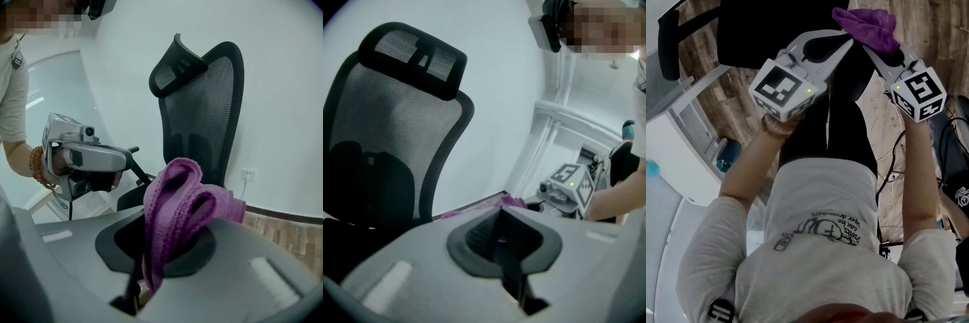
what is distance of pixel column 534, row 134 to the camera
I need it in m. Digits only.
2.02
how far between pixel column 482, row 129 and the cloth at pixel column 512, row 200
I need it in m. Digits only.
0.89
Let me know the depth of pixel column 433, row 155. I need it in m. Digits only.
0.30
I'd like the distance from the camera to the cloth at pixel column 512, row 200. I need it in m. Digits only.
0.18
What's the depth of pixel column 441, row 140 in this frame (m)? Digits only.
0.31
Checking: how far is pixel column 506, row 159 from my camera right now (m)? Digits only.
1.67
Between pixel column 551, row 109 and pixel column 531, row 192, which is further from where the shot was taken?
pixel column 531, row 192
